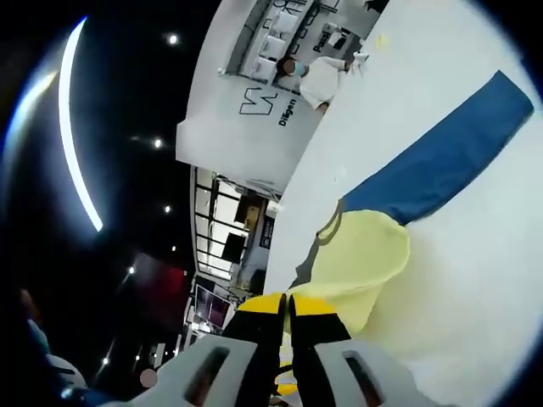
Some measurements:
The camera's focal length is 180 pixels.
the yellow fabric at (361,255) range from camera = 0.29 meters
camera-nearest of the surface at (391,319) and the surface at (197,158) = the surface at (391,319)
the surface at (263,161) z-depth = 2.88 meters
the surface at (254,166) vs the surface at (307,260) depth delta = 2.40 meters
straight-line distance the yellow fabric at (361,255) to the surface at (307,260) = 0.25 meters
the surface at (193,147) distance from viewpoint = 2.71 meters
